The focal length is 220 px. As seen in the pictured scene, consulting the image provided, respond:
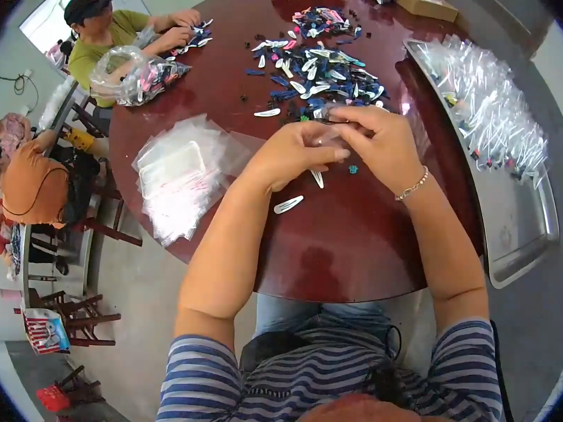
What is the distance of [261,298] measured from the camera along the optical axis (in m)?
0.54

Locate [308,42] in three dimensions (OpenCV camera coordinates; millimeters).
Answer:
(67, -422, 418)

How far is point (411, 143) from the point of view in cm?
19.9

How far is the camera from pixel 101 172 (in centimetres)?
126.7

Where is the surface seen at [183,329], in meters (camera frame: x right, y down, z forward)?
(-0.136, 0.165, 0.246)

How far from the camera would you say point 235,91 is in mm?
412

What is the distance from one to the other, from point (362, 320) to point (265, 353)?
23.5cm

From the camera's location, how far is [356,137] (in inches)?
8.89

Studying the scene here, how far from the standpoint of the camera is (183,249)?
335 millimetres

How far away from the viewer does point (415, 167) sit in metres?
0.20

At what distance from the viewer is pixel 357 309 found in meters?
0.44

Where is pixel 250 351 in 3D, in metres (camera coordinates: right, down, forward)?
(-0.075, 0.334, 0.432)

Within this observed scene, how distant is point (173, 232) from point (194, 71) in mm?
433

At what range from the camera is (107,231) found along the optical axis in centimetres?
133.9
